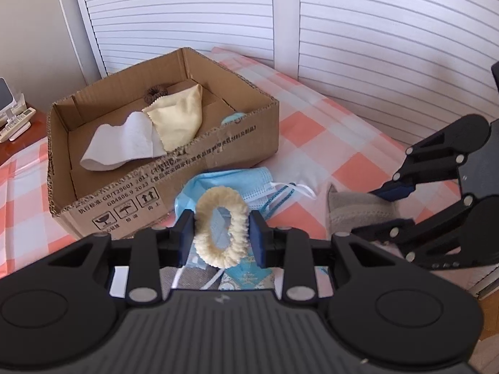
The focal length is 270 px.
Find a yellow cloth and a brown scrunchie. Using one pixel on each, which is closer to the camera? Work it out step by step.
Yellow cloth: pixel (178, 118), depth ≈ 35.9 cm
Brown scrunchie: pixel (155, 93), depth ≈ 43.9 cm
Comparison: 35.9 < 43.9
Closer to the camera: yellow cloth
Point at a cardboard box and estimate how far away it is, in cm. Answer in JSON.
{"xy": [167, 184], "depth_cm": 24.9}
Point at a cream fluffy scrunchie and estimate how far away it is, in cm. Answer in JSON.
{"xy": [203, 242], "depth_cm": 13.9}
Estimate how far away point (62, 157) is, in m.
0.31
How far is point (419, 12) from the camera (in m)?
0.28
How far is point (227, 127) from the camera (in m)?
0.25
